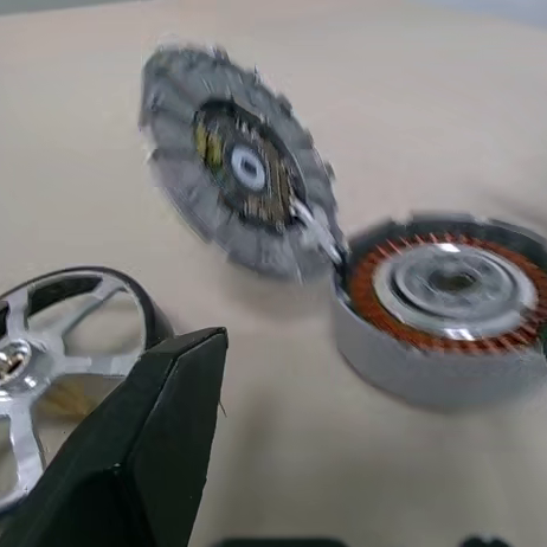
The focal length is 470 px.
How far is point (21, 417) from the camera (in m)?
0.119
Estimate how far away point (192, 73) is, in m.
0.140
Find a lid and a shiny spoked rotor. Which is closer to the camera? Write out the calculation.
Lid: pixel (239, 168), depth ≈ 15.2 cm
Shiny spoked rotor: pixel (7, 361), depth ≈ 12.7 cm
Compare the depths: 12.7 < 15.2
Answer: shiny spoked rotor
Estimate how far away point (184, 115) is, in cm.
14.0
